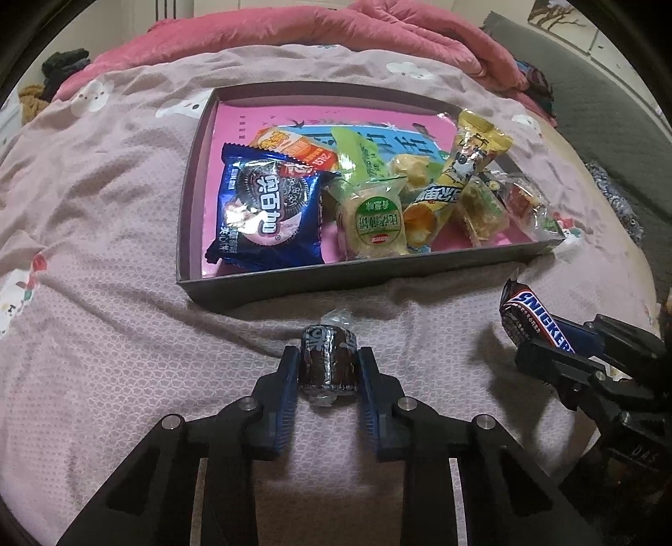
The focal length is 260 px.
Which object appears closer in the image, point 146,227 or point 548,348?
point 548,348

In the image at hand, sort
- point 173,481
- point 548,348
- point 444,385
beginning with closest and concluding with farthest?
point 173,481 → point 548,348 → point 444,385

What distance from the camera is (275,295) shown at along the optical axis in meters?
0.121

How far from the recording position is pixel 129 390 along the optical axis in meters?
0.086

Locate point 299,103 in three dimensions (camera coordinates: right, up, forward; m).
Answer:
(-0.034, 0.197, 0.225)

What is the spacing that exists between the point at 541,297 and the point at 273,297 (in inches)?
8.26

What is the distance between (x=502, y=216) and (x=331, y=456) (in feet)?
0.637

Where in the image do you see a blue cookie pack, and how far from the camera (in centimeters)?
(271,214), 11.9 centimeters

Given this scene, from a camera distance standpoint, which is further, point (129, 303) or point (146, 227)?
point (146, 227)

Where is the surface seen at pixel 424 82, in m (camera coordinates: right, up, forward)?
(0.148, 0.325, 0.295)

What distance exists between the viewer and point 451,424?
0.226ft

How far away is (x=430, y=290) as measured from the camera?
0.148m

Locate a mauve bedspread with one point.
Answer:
(105, 251)

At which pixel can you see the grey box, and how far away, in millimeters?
[293,286], 117 millimeters

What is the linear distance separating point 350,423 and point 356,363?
0.098 ft

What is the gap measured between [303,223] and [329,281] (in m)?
0.030

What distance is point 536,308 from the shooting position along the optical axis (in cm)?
10.1

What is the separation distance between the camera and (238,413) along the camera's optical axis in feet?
0.231

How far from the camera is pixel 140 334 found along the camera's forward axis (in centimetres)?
9.8

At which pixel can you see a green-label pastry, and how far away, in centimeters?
(373,222), 12.6 centimeters

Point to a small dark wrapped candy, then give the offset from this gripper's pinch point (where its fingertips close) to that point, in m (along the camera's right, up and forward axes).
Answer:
(330, 357), offset (0.000, 0.005, -0.023)

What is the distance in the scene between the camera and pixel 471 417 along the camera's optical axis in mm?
116
